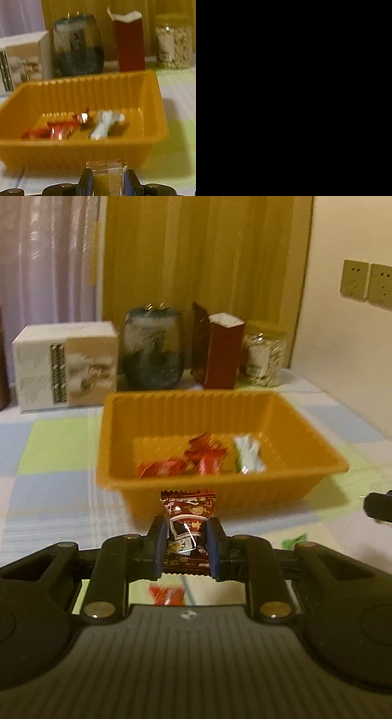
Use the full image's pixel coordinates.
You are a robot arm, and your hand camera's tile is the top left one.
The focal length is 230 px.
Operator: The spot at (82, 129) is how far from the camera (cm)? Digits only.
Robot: 40.4
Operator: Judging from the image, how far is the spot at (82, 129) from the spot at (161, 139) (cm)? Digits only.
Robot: 18.3
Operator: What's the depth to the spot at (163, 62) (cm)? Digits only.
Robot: 59.9
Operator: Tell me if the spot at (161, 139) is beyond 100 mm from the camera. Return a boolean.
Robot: true
